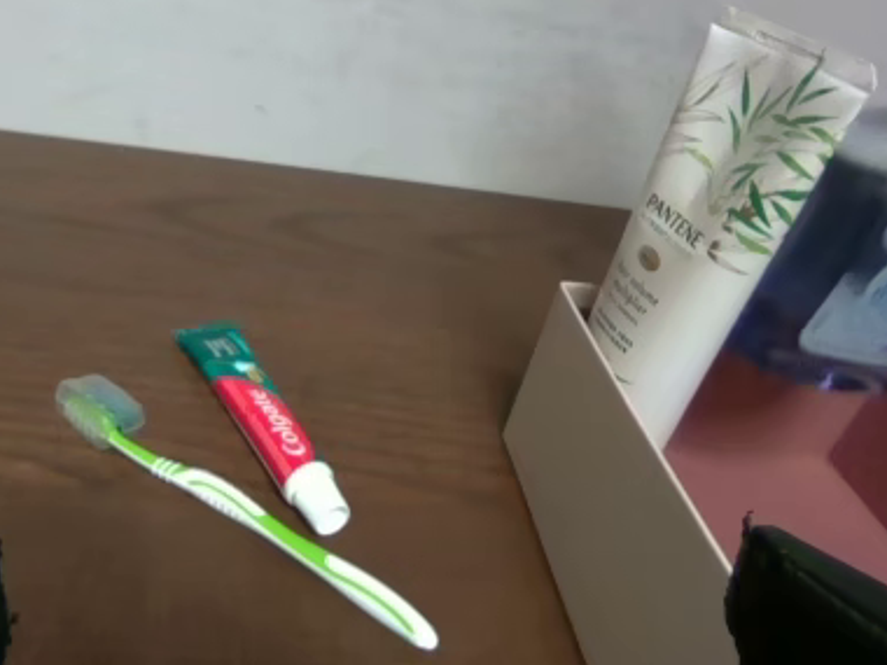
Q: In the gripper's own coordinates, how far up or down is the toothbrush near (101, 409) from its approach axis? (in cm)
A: Shift 11.2 centimetres down.
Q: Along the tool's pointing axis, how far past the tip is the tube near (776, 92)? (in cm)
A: 17.1 centimetres in the pointing direction.
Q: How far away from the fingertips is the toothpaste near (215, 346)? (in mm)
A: Around 288 millimetres, I'd say.
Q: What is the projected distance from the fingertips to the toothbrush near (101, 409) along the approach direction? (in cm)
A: Around 20.0 centimetres forward.
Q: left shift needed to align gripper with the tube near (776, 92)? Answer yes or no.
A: no
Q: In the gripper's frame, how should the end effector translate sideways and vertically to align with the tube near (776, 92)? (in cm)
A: Go 13.3 centimetres to the right and 2.8 centimetres up.
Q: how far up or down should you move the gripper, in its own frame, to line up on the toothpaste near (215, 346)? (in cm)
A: It's 11.2 centimetres down in the gripper's frame.
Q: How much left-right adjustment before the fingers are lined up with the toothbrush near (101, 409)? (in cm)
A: It comes to 10.7 centimetres to the left.
